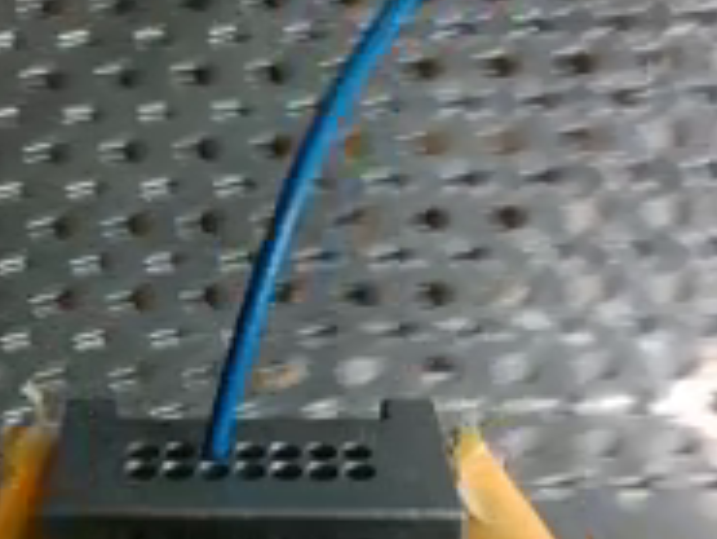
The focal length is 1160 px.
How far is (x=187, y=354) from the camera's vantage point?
303 millimetres

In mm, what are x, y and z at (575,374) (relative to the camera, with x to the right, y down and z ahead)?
(56, 27, 309)

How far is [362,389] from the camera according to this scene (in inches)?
12.04

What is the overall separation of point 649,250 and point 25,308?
0.16 metres

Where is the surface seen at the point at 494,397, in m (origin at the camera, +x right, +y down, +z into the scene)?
(0.035, 0.033, 0.307)

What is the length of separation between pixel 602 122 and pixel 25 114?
0.15 meters

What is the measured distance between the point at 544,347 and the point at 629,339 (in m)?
0.02

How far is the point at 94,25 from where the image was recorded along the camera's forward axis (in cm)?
30.7

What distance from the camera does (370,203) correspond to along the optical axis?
30.8 cm

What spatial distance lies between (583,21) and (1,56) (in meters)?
0.15

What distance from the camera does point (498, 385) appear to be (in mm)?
308

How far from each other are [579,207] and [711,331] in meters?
0.05

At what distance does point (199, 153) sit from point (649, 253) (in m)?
0.12

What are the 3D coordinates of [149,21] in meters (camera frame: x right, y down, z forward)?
(-0.055, -0.066, 0.307)

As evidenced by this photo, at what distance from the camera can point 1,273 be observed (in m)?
0.30

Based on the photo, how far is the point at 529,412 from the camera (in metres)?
0.31

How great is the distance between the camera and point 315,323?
12.04 inches

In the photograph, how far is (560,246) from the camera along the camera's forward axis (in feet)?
1.02
